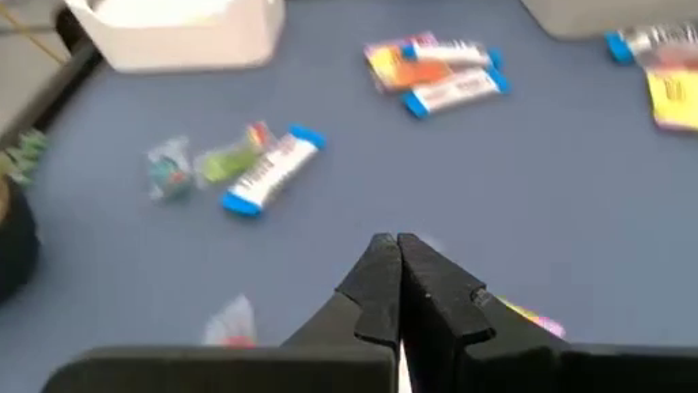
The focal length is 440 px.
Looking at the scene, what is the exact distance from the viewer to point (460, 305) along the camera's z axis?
0.069 metres

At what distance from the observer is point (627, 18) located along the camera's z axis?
1.344ft

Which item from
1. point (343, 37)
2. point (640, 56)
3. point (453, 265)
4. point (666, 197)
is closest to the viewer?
point (453, 265)

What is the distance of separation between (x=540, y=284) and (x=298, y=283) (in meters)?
0.144

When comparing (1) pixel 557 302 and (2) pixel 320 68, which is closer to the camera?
(1) pixel 557 302

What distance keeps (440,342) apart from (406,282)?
17 mm

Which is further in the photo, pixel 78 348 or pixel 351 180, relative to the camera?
pixel 351 180

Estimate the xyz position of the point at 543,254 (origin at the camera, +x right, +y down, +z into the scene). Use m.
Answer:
(0.120, 0.036, 0.269)

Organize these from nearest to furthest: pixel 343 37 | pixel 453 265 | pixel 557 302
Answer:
pixel 453 265
pixel 557 302
pixel 343 37

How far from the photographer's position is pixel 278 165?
0.329 meters

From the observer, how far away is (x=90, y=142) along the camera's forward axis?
1.280 ft

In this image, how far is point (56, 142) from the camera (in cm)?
39.5

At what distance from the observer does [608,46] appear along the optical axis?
398 millimetres

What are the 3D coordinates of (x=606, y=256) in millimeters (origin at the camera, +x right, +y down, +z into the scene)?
(156, 36, 264)

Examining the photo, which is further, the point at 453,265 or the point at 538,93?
the point at 538,93

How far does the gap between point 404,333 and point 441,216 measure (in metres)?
0.214

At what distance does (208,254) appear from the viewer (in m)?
0.295

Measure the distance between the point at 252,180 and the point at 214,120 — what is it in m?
0.106

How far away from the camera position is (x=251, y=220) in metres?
0.312

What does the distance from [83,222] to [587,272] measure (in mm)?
344

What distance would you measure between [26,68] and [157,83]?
7.592 ft

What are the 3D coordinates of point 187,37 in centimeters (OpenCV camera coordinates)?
(-15.5, -15.3, 42.1)

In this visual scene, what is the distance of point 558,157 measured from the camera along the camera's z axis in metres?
0.323
